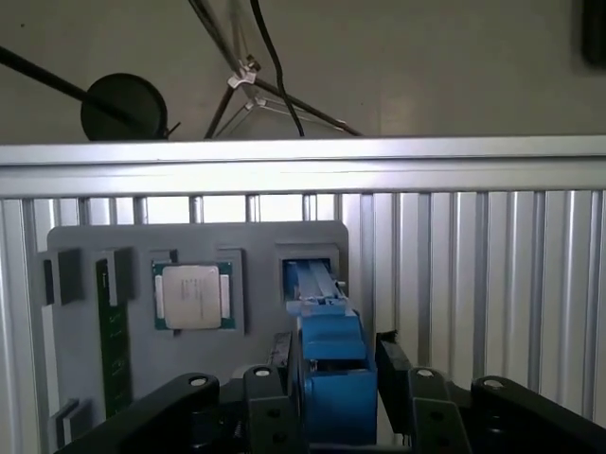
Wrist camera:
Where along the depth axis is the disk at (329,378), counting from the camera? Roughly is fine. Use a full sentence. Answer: Seen from the camera, the disk at (329,378) lies at a depth of 112mm.
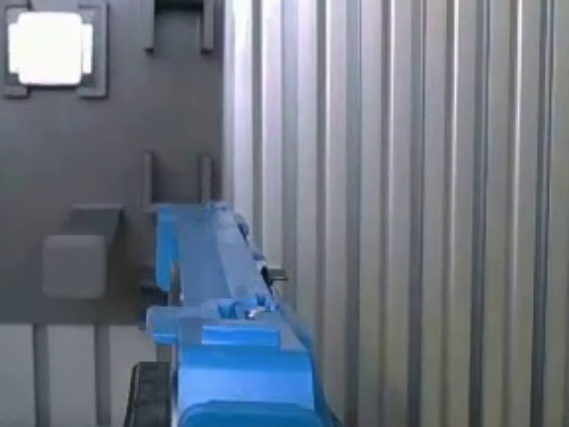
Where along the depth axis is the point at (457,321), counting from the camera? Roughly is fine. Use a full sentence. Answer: Seen from the camera, the point at (457,321) lies at a depth of 524mm.
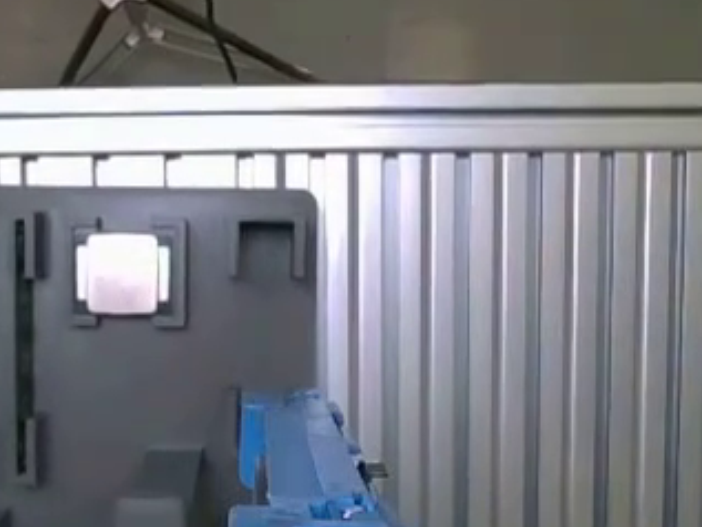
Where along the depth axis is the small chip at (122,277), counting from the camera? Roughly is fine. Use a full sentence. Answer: Seen from the camera, the small chip at (122,277) lies at a depth of 454mm.
